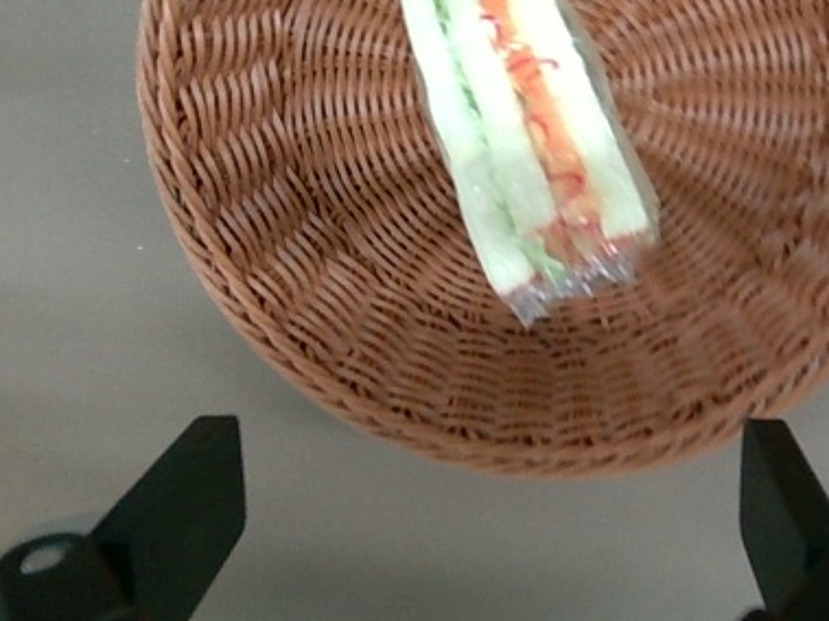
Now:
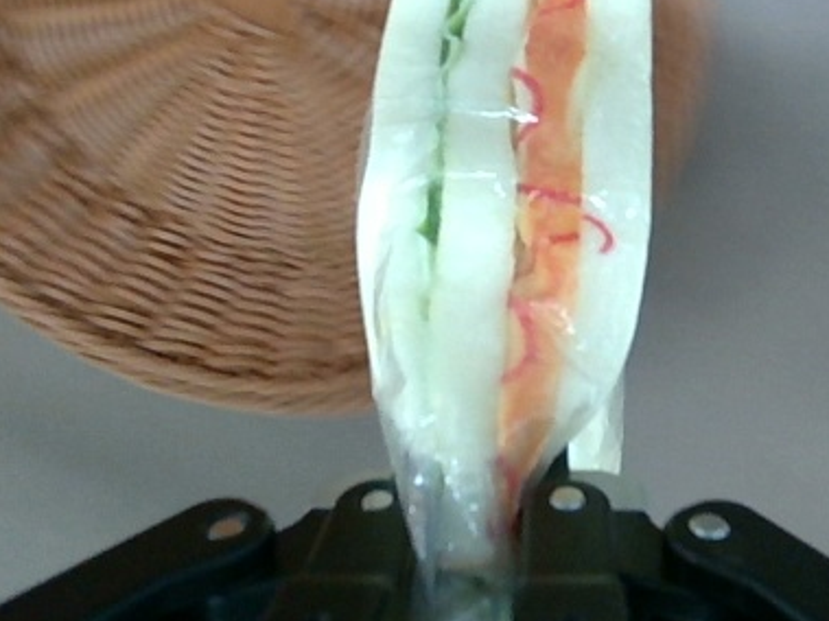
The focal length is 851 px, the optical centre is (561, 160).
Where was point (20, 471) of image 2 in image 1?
[324, 617]
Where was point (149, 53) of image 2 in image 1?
[444, 168]
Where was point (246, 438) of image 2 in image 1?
[550, 529]
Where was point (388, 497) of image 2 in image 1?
on the gripper
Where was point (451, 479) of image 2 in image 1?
moved
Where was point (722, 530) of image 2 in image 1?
on the gripper
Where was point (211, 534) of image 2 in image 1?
on the gripper
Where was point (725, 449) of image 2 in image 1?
out of view
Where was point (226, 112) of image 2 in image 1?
hidden
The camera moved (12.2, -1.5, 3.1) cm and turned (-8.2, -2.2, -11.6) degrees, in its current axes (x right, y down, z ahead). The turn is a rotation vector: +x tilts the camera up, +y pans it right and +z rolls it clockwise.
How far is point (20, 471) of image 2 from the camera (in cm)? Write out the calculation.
Same point in image 1: (324, 617)
Lens distortion: small
Corrected for the turn = (324, 617) rotated by (8.2, 2.2, 11.6) degrees = (302, 419)
Parallax in x = 302 - 20 = 282 px
Pixels from centre = 302 - 561 = -259 px
Depth = (focal length · move right - pixels from centre · move ahead) / parallax = (851 · 12.2 - (-259) · 3.1) / 282 = (10382.2 - (-802.9)) / 282 = 11185.1 / 282 = 39.7 cm
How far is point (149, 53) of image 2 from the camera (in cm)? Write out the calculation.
Same point in image 1: (444, 168)
Lens distortion: small
Corrected for the turn = (444, 168) rotated by (8.2, 2.2, 11.6) degrees = (489, 26)
Parallax in x = 489 - 149 = 340 px
Pixels from centre = 489 - 561 = -72 px
Depth = (focal length · move right - pixels from centre · move ahead) / parallax = (851 · 12.2 - (-72) · 3.1) / 340 = (10382.2 - (-223.2)) / 340 = 10605.4 / 340 = 31.2 cm
